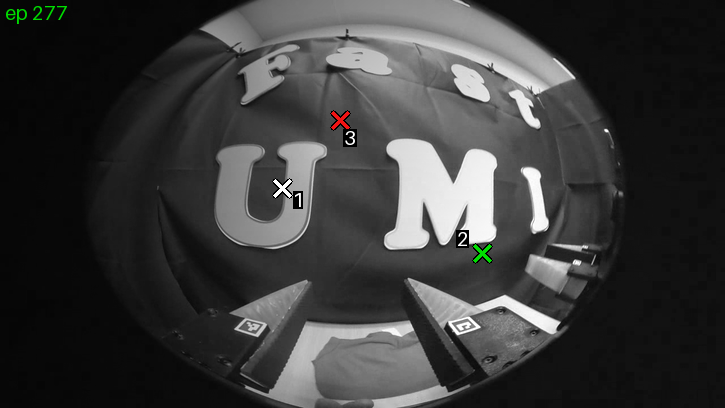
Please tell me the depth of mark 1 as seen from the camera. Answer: 39.0 centimeters
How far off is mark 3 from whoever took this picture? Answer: 41.7 centimeters
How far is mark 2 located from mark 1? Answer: 55.0 centimeters
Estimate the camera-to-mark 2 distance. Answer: 40.4 centimeters
